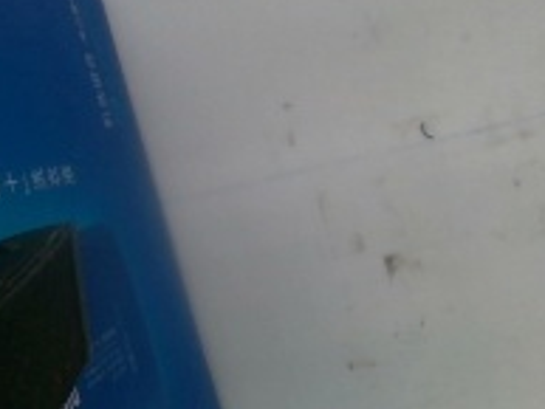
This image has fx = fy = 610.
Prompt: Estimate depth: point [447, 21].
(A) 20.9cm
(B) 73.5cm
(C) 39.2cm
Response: A

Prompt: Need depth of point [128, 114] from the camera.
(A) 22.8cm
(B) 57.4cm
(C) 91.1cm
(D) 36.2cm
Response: A

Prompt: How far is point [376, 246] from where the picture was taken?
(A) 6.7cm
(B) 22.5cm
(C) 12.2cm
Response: B

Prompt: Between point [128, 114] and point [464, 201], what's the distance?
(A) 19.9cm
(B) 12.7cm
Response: B

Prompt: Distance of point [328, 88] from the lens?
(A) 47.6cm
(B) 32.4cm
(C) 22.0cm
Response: C

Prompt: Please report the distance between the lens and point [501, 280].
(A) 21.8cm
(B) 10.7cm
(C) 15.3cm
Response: A

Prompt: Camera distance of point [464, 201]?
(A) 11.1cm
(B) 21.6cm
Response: B

